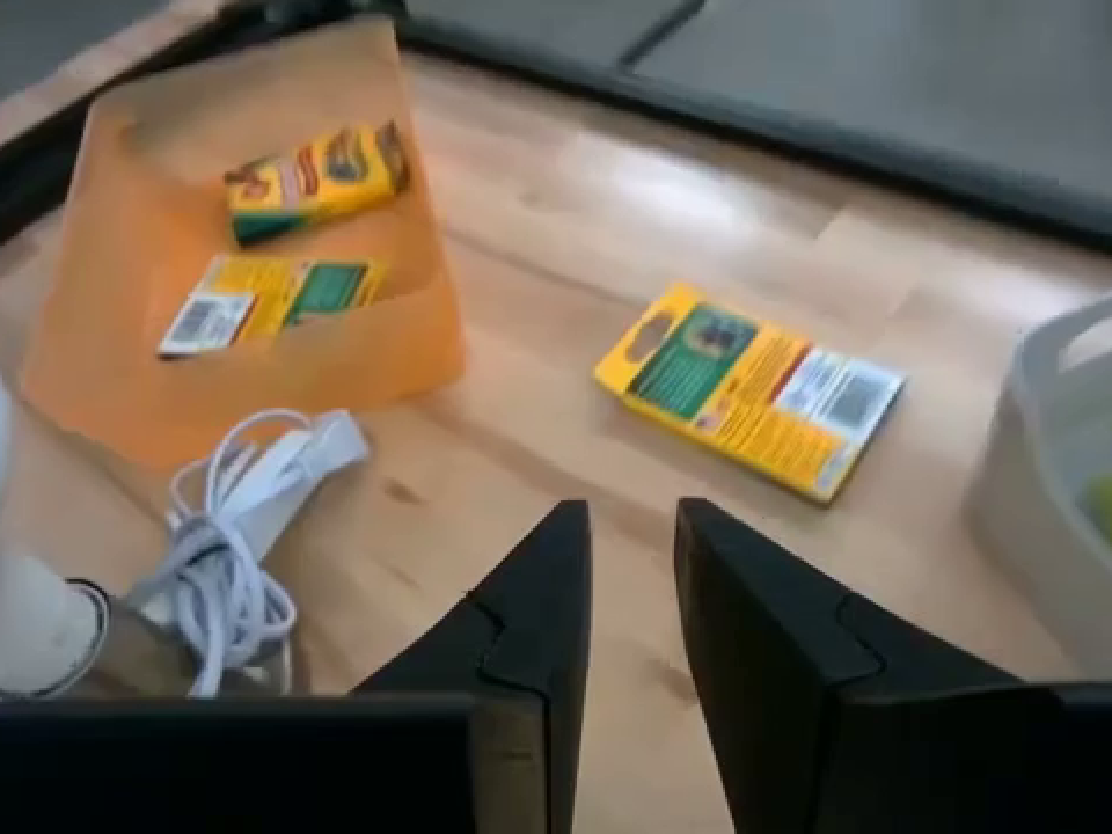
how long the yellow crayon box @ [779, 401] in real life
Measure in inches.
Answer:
4.5 in
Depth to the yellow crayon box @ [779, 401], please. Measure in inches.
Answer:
12.6 in
